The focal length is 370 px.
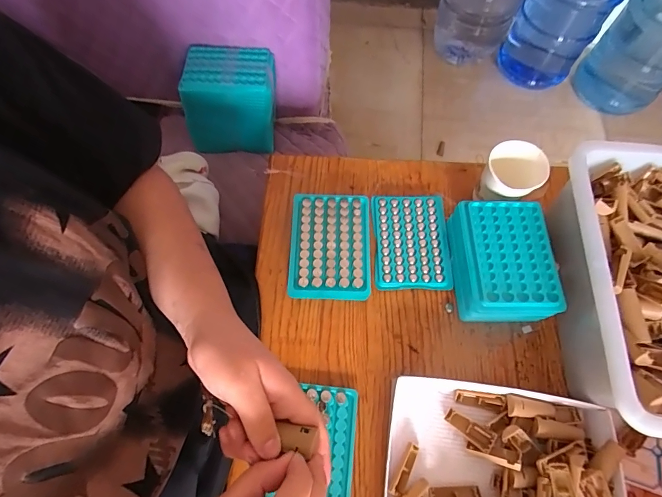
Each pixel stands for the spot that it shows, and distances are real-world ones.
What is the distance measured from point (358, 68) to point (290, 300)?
1251 mm

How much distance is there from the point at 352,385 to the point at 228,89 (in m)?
0.434

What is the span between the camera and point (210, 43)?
1.855 ft

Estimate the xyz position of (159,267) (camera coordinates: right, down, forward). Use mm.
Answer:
(-144, 16, 310)

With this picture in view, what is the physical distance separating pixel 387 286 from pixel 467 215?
0.407 ft

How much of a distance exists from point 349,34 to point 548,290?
1.293 metres

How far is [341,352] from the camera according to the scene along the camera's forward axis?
0.424 metres

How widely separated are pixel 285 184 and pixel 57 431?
1.199 feet

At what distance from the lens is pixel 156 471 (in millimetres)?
271

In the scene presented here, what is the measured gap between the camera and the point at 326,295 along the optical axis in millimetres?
433

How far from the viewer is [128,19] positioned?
55.5cm

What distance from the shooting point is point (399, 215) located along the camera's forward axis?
479 millimetres

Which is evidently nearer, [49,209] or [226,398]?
[49,209]

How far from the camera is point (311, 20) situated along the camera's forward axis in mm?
539

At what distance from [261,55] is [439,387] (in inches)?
20.47

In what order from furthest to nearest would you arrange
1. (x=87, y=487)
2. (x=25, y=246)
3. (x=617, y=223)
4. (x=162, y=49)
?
(x=162, y=49)
(x=617, y=223)
(x=87, y=487)
(x=25, y=246)

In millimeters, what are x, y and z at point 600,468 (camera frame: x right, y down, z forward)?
(250, 204, 344)

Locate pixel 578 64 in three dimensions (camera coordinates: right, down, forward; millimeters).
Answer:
(860, -638, 1285)

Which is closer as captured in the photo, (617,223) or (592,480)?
(592,480)

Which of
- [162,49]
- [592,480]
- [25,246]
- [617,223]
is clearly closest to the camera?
[25,246]

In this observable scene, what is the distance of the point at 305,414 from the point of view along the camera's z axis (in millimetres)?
263

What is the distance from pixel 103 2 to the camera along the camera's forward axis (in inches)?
21.27

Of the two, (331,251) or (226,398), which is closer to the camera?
(226,398)
